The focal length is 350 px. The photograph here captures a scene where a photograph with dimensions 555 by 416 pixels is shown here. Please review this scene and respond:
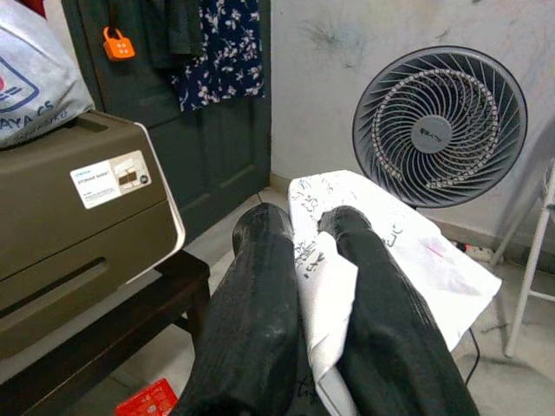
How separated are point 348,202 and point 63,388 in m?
0.564

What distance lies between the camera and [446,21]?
1171mm

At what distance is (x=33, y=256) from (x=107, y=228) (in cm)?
9.0

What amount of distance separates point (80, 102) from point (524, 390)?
121.3 cm

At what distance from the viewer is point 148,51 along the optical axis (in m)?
1.039

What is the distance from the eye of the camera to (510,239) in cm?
122.9

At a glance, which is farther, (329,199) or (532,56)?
(532,56)

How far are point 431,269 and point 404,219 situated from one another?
18mm

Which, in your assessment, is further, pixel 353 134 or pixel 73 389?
pixel 353 134

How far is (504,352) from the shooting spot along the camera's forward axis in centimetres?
100.9

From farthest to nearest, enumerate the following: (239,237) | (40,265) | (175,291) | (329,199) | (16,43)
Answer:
(175,291), (16,43), (40,265), (329,199), (239,237)

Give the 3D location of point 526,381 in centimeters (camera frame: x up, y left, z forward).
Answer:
(-47.4, -67.2, 93.5)

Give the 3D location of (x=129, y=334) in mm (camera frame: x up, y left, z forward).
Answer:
(-210, 234, 566)

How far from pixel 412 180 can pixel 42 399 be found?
26.06 inches

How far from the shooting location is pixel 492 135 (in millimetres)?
572

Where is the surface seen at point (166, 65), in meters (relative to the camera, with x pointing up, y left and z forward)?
(0.419, 0.327, 1.063)

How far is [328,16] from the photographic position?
4.457 ft

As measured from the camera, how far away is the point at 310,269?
7.2cm

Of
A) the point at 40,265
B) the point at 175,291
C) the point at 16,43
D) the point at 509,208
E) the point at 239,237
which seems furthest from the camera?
the point at 509,208

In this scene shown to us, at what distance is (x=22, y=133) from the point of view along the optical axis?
49.1 centimetres

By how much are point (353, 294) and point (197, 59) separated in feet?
3.952

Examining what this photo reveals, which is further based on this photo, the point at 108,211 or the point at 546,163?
the point at 546,163

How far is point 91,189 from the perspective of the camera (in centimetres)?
45.7
